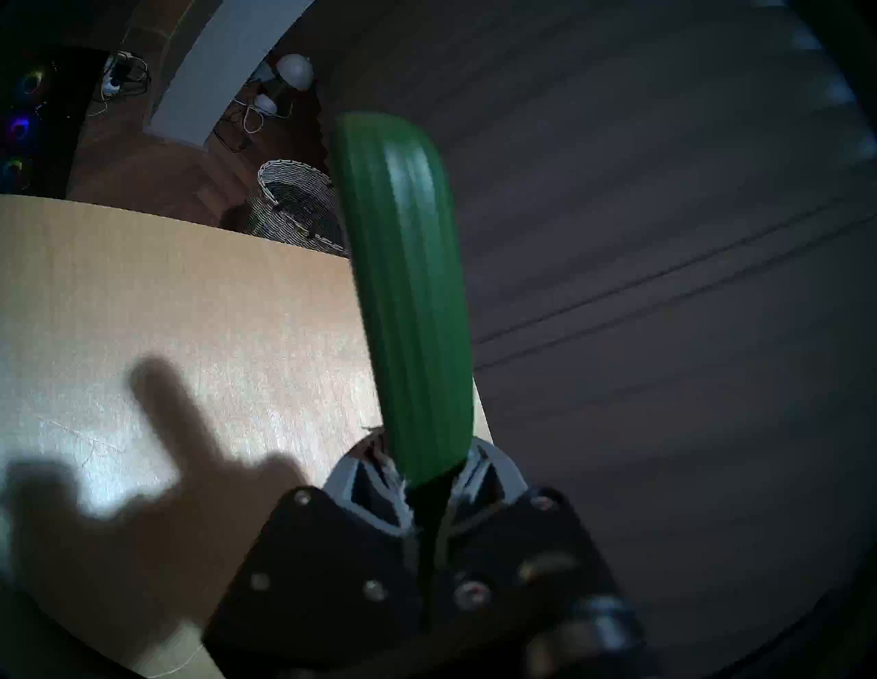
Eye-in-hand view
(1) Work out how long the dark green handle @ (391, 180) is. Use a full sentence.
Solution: At its longest, the dark green handle @ (391, 180) measures roughly 9.0 cm.
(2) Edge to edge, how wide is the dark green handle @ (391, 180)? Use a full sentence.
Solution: The width across the dark green handle @ (391, 180) works out to 2.5 cm.
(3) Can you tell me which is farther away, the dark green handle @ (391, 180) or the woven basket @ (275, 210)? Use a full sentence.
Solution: Out of the dark green handle @ (391, 180) and the woven basket @ (275, 210), the one further from the camera is the woven basket.
